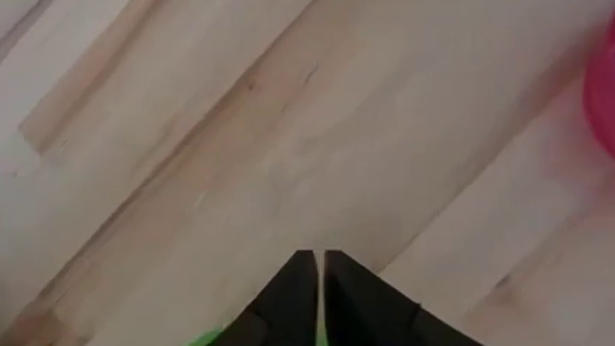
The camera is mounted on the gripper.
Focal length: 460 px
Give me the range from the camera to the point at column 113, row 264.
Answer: 11.0 inches.
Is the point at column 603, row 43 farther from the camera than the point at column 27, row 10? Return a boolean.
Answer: False
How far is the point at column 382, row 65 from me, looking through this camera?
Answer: 10.7 inches.
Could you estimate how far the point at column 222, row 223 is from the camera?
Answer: 10.8 inches.
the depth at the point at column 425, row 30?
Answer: 10.7 inches.
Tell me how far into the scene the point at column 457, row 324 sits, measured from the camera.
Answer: 10.0 inches.
